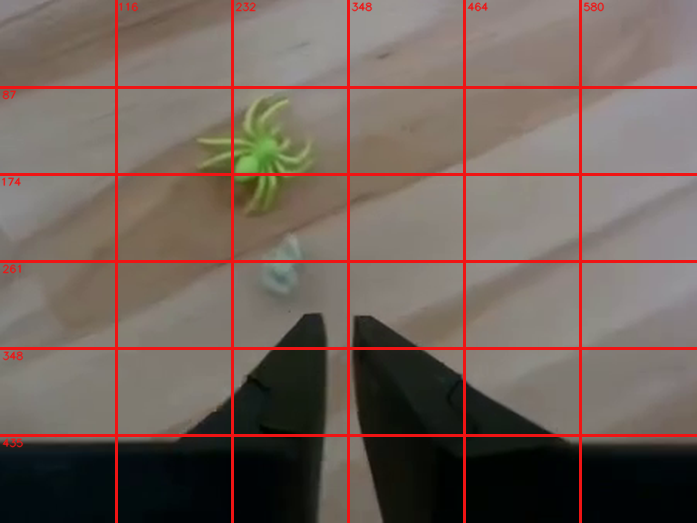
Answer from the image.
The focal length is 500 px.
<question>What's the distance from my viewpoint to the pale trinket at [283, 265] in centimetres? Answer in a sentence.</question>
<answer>The distance between the camera and the pale trinket at [283, 265] comes out to 16.0 cm.</answer>
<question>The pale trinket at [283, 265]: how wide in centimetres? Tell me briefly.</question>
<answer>The pale trinket at [283, 265] is approximately 1.3 cm in width.</answer>
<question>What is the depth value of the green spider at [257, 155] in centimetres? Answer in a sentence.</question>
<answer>Seen from the camera, the green spider at [257, 155] lies at a depth of 14.7 cm.</answer>
